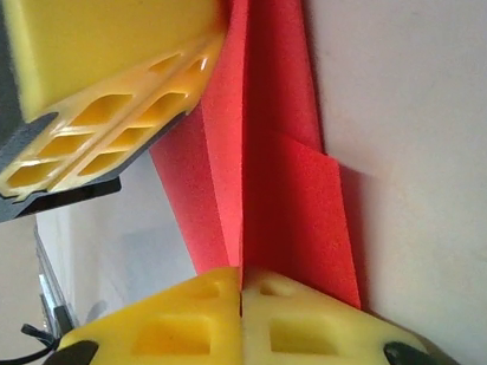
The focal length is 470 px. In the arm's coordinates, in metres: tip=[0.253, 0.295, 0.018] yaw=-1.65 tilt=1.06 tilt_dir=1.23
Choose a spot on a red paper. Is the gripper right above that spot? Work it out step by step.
Red paper: at (246, 175)
Spot straight below the gripper: (282, 277)
Offset right in the picture ≈ -0.002 m
Offset up in the picture ≈ 0.024 m
Picture right, in the arm's axes = (cos(yaw), sin(yaw)) = (cos(-1.65), sin(-1.65)) = (-0.079, -0.997)
Picture up, in the arm's axes = (-sin(yaw), cos(yaw)) = (0.997, -0.079)
Move = offset right × picture right + offset up × picture up = -0.002 × (-0.079, -0.997) + 0.024 × (0.997, -0.079) = (0.024, 0.000) m
Goal = tip + move = (0.253, 0.295) + (0.024, 0.000) = (0.277, 0.295) m
Length of the move = √(0.024² + 0.000²) = 0.024 m
Lined up (within 0.02 m)? 0.024 ≥ 0.02, so no
